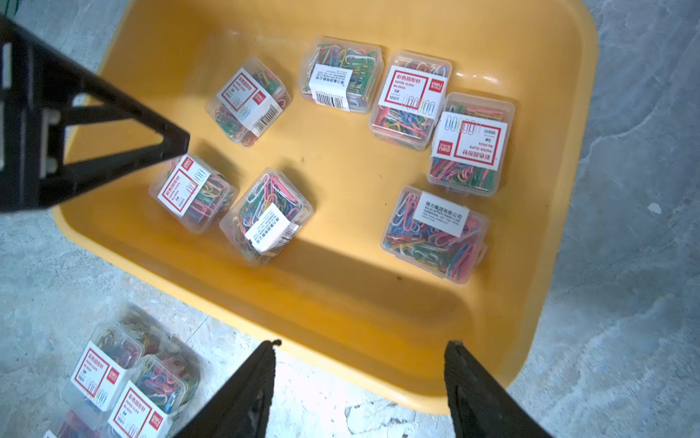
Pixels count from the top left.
(1) how far left-right is the yellow plastic tray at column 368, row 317 relative to the hand
Solution: right by 0.009 meters
(2) Along the approach axis only, how far from the fingertips to the yellow plastic tray?
Solution: approximately 0.085 meters
